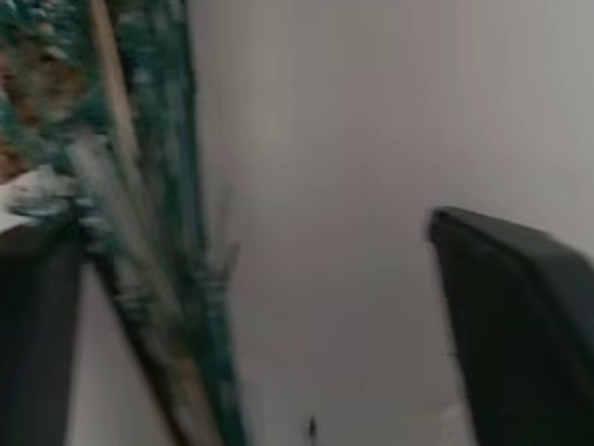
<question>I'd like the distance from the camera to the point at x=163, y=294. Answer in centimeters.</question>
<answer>9.9 centimeters or so.</answer>
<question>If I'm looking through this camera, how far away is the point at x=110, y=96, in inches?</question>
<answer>Looks like 3.8 inches.</answer>
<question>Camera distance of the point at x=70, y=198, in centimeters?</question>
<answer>I'd say 10.1 centimeters.</answer>
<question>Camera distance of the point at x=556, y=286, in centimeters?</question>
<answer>About 8.1 centimeters.</answer>
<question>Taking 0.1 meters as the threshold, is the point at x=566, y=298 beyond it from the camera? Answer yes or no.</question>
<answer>No</answer>
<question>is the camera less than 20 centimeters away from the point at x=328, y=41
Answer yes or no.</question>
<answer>Yes</answer>
